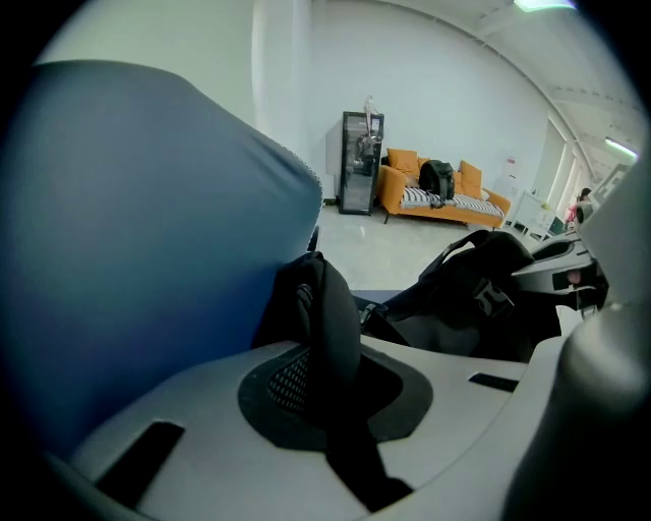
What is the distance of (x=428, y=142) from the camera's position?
134.2cm

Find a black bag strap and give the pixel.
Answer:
(323, 316)

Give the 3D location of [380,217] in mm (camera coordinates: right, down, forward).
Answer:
(610, -465, 1619)

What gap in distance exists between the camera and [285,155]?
0.180 metres

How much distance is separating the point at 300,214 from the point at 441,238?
161.7 centimetres

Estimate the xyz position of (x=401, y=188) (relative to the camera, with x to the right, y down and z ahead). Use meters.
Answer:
(0.666, -0.623, 1.212)

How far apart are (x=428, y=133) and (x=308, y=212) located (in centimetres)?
209.5

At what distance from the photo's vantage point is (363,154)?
1258 mm

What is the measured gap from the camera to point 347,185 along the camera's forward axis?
1.459m

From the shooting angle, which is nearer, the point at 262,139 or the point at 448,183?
the point at 262,139

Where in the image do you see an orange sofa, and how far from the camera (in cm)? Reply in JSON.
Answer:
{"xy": [459, 214], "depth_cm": 127.4}

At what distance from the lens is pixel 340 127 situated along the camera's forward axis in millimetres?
1345

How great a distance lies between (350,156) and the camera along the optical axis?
4.189 feet

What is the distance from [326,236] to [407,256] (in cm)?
68.3

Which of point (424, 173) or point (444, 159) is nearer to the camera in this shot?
point (424, 173)

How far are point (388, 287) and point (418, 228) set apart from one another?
939 millimetres

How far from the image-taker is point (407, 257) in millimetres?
1098

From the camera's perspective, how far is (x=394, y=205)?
1319mm

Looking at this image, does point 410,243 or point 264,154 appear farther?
point 410,243
